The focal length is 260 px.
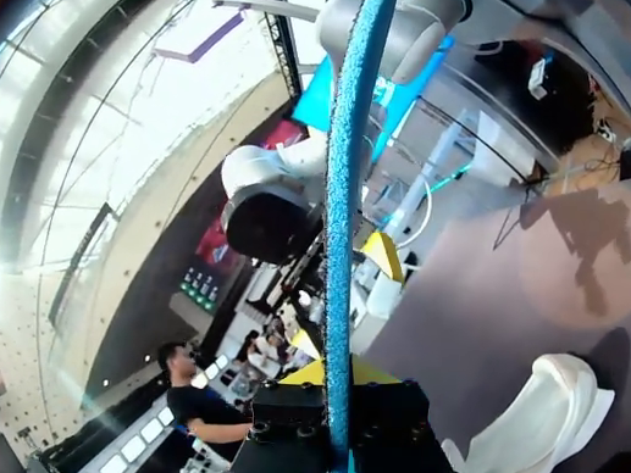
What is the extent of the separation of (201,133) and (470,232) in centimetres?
578.7

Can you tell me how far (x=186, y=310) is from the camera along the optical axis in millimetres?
6538

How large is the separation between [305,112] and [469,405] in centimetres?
167.2

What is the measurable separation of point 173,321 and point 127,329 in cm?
152.0

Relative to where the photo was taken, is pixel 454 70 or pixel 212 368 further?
pixel 212 368

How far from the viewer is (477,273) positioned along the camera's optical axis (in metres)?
0.54

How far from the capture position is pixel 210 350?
6.79m

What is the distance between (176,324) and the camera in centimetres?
641.3

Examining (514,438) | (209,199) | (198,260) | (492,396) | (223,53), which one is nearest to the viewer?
(514,438)

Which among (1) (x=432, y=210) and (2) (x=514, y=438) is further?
(1) (x=432, y=210)

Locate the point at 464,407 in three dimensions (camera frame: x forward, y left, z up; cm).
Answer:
(30.7, -24.4, -28.4)

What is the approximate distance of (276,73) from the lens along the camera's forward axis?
526.8 centimetres

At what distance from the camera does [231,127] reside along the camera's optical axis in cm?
542.1

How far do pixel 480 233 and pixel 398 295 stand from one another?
857 mm

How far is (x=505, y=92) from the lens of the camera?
119.6cm

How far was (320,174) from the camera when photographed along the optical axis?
39.1 centimetres

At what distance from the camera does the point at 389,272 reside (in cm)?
17.7

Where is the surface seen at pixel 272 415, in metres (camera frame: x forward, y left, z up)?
(0.065, 0.015, -0.054)

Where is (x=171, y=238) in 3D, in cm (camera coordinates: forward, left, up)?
(568.6, 356.6, 2.2)

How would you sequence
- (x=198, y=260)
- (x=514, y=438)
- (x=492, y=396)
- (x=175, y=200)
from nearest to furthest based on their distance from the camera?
(x=514, y=438)
(x=492, y=396)
(x=175, y=200)
(x=198, y=260)

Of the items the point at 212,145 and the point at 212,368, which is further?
the point at 212,368

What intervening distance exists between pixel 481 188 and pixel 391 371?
8.566 ft

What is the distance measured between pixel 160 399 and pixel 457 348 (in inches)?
296.59
